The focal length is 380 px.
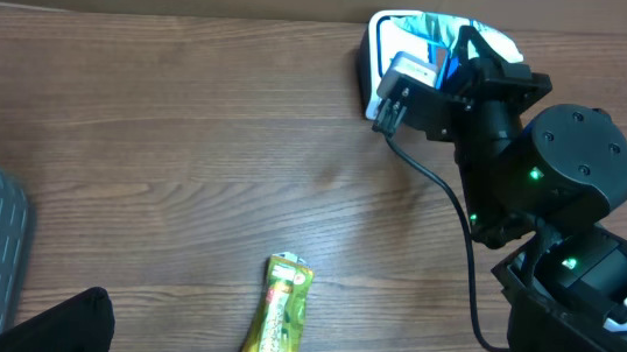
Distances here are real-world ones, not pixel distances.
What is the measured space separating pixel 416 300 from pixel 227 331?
23.0 centimetres

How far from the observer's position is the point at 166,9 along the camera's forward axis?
0.54 metres

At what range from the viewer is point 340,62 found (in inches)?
21.93

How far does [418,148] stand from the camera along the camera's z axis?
1.744 feet

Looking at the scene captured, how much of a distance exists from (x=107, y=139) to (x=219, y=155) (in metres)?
0.14

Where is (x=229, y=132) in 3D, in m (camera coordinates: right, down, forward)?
(-0.112, -0.058, 0.501)

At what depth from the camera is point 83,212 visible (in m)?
0.45

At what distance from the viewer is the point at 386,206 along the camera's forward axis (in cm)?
49.9

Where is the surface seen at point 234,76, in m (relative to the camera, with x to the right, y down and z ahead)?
(-0.110, -0.139, 0.526)

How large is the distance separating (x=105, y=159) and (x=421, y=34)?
0.43 metres

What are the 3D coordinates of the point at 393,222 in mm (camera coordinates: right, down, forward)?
(103, 60, 494)

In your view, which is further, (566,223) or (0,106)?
(0,106)

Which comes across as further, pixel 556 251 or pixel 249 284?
pixel 249 284

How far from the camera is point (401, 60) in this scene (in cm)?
32.2

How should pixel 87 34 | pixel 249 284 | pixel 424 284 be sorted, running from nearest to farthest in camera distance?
pixel 249 284, pixel 424 284, pixel 87 34

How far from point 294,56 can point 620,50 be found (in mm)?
552

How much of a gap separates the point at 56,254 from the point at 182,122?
214 mm

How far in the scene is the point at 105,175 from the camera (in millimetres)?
462

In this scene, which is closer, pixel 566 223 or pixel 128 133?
pixel 566 223

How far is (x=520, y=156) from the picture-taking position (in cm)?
25.1

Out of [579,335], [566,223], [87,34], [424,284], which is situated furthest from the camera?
[87,34]

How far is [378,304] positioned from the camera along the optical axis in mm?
460

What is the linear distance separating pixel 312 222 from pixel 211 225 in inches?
4.94
